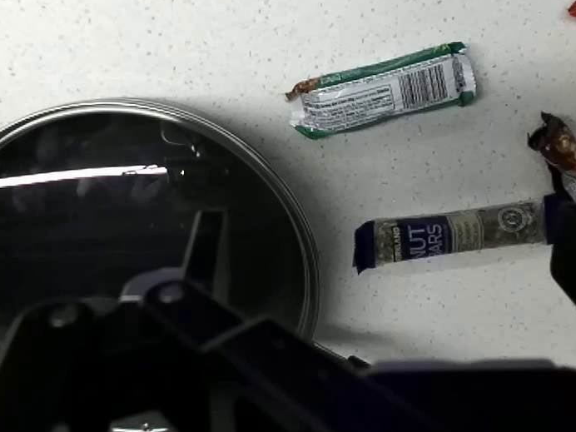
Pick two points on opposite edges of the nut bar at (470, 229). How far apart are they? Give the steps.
Physical size ≈ 14.7 cm
Edges: (354, 248), (545, 217)
Apparent size = √((545 - 354)² + (248 - 217)²) = 193 px
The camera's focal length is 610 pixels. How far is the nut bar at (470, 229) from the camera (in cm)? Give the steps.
Depth = focal length × physical size / apparent size = 610 × 14.7 / 193 = 46.5 cm
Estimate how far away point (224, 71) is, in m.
0.444
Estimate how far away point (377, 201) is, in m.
0.477
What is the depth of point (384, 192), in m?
0.475
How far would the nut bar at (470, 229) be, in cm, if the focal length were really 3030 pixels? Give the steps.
Depth = focal length × physical size / apparent size = 3030 × 14.7 / 193 = 230.8 cm
